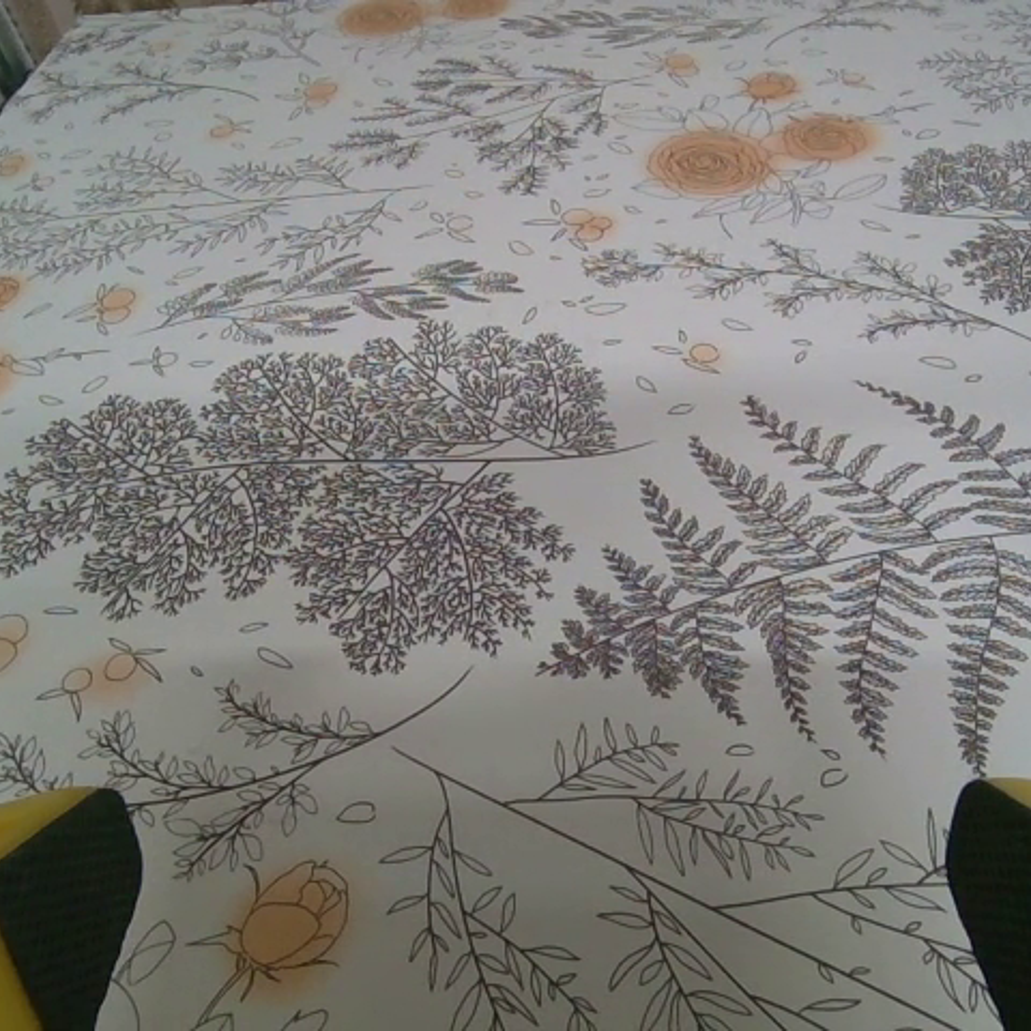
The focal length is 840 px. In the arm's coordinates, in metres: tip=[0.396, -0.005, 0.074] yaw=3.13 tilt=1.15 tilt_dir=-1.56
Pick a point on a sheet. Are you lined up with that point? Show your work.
Sheet: pixel (527, 460)
Where the gripper would land if lowered vertically: (560, 947)
Error right in the picture: about -0.004 m
Error up in the picture: about 0.107 m
Picture right, in the arm's axes = (cos(yaw), sin(yaw)) = (cos(3.13), sin(3.13)) = (-1.000, 0.012)
Picture up, in the arm's axes = (-sin(yaw), cos(yaw)) = (-0.012, -1.000)
Move = error right * picture right + error up * picture up = -0.004 * (-1.000, 0.012) + 0.107 * (-0.012, -1.000) = (0.003, -0.107) m
Goal = tip + move = (0.396, -0.005) + (0.003, -0.107) = (0.399, -0.112) m
Length of the move = sqrt(0.003^2 + (-0.107)^2) = 0.107 m
Lined up (within 0.02 m)? 0.107 >= 0.02, so no
